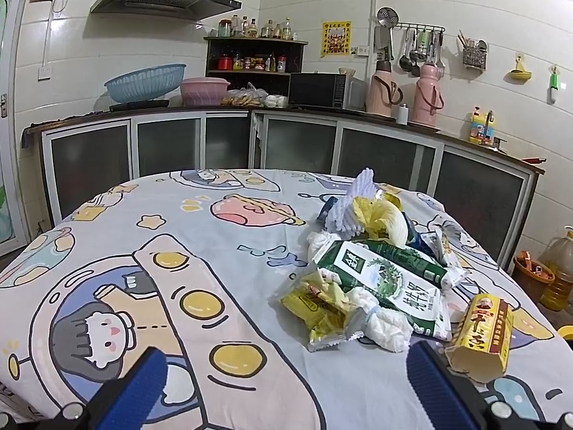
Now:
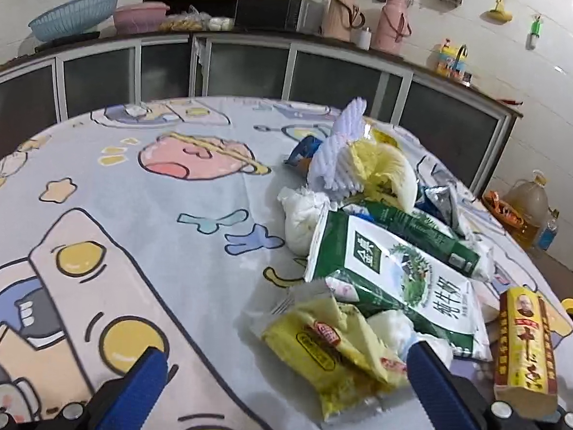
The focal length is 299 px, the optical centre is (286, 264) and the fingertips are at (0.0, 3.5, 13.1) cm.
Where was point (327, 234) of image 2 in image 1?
[328, 251]
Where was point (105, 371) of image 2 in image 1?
[182, 313]
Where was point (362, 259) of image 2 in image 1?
[348, 263]
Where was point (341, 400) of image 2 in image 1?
[320, 330]
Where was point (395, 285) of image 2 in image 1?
[372, 282]
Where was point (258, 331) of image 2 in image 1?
[279, 299]
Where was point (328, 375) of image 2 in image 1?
[314, 315]
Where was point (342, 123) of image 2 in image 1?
[353, 186]
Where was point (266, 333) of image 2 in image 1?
[283, 297]
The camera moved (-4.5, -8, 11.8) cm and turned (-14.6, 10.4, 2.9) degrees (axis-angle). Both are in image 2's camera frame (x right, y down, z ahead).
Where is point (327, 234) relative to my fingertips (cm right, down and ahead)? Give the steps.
Same point in image 1: (328, 251)
Lens distortion: small
With the camera's turn undone = (328, 251) rotated by (14.6, -10.4, -2.9) degrees = (271, 172)
Parallax in y = 172 - 234 = -62 px
Pixels from centre = 172 - 264 = -92 px
Depth = (focal length × move down - pixels from centre × move ahead) / parallax = (299 × (-8) - (-92) × 11.8) / (-62) = (-2392 - (-1085.6)) / (-62) = -1306.4 / (-62) = 21.1 cm
Right of the camera = (x - centre x) × depth / focal length = (327 - 286) × 21.1 / 299 = 2.9 cm
Down from the camera = (y - centre y) × depth / focal length = (234 - 264) × 21.1 / 299 = -2.1 cm
From the fingertips = (right, down, depth) - fingertips = (2.9, -2.1, 21.1) - (0.0, 3.5, 13.1) = (2.9, -5.6, 8.0) cm
Between the fingers? no
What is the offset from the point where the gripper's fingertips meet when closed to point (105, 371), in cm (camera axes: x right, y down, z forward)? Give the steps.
Same point in image 1: (182, 313)
Lens distortion: too large to triangulate
Estimated depth ≈ 14.8 cm
Right of the camera ≈ -10.9 cm
Down from the camera ≈ 6.5 cm
From the fingertips = (right, down, depth) - fingertips = (-10.9, 6.5, 14.8) - (0.0, 3.5, 13.1) = (-10.9, 3.0, 1.7) cm
Between the fingers? no
